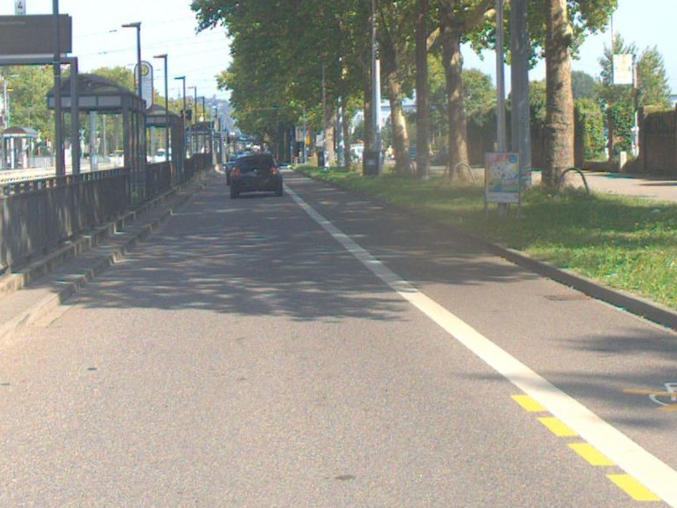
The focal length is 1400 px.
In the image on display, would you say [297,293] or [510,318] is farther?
[297,293]

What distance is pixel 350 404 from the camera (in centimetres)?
876

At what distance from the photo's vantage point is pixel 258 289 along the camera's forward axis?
16139mm

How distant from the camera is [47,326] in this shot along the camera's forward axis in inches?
508

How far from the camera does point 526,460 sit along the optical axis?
283 inches

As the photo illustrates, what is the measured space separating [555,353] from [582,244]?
944 centimetres

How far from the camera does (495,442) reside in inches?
299

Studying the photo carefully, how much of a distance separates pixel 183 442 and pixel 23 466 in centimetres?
89

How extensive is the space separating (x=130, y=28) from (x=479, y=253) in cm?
1986

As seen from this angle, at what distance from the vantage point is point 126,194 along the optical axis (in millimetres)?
30111

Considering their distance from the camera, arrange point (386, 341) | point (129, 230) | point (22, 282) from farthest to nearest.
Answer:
point (129, 230) > point (22, 282) > point (386, 341)

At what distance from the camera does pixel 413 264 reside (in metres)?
18.9

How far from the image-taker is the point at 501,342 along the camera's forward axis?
11.4 meters

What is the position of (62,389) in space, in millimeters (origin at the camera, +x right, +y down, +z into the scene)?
(-1818, 846, 9210)

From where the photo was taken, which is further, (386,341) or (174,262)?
(174,262)

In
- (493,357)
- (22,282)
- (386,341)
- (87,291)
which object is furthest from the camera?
(87,291)

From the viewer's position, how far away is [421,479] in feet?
22.3

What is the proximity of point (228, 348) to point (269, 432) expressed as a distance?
3.46 m

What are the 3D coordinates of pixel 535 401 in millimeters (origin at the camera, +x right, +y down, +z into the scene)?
(1216, 860, 8770)

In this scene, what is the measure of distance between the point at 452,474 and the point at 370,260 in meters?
12.7

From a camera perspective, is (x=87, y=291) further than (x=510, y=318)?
Yes

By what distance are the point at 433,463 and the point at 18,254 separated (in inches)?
379

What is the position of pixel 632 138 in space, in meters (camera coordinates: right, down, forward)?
(12.45, -4.66, 59.37)
